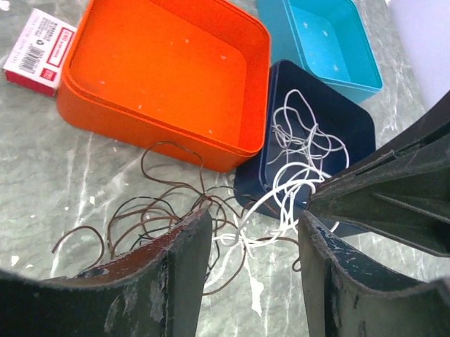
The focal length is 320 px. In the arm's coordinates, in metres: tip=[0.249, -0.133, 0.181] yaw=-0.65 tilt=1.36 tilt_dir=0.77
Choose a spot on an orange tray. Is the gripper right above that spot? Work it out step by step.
Orange tray: at (165, 73)
Going straight down, the gripper lands at: (144, 261)
Gap right in the picture ~ -0.013 m, ignoring height (the point only appears right of the landing spot because of the viewpoint)
Gap up in the picture ~ 0.201 m
Picture right, in the arm's axes = (cos(yaw), sin(yaw)) = (cos(-0.65), sin(-0.65)) = (0.796, -0.605)
Picture up, in the arm's axes = (-sin(yaw), cos(yaw)) = (0.605, 0.796)
Move = gap right * picture right + gap up * picture up = -0.013 * (0.796, -0.605) + 0.201 * (0.605, 0.796) = (0.111, 0.168) m
Goal = tip + move = (0.249, -0.133) + (0.111, 0.168) = (0.360, 0.035) m
Distance to move = sqrt(0.111**2 + 0.168**2) = 0.201 m
Lined up (within 0.02 m)? 0.201 >= 0.02, so no
